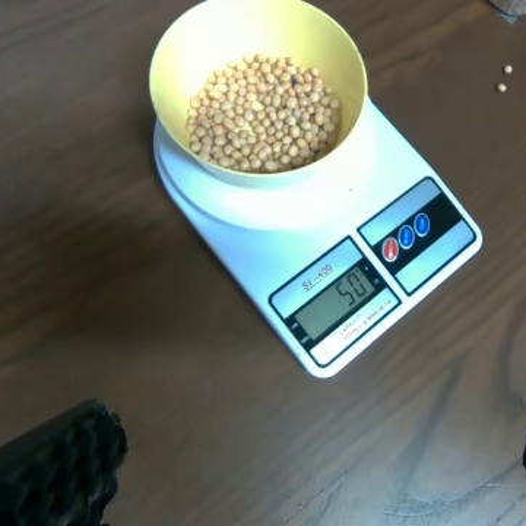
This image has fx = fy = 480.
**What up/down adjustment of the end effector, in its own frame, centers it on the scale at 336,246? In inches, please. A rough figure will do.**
Move the gripper 2 in down.

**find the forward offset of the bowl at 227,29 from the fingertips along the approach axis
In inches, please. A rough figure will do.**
Roughly 10 in.

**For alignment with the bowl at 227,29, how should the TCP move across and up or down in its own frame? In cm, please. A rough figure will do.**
It's 6 cm to the left and 7 cm up.

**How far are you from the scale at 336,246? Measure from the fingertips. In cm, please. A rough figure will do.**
Around 21 cm to the scale at 336,246.

